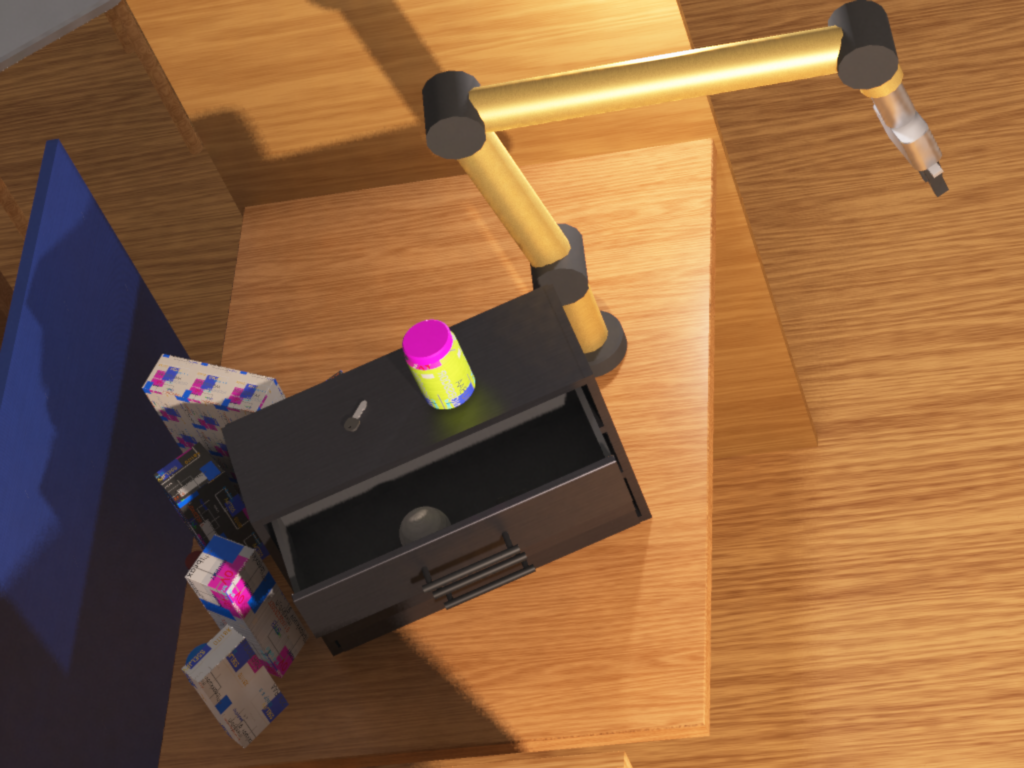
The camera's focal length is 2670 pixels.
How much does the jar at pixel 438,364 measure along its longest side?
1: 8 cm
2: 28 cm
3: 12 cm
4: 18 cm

3

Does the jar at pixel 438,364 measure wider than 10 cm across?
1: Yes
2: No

2

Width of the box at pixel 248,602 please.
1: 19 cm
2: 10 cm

2

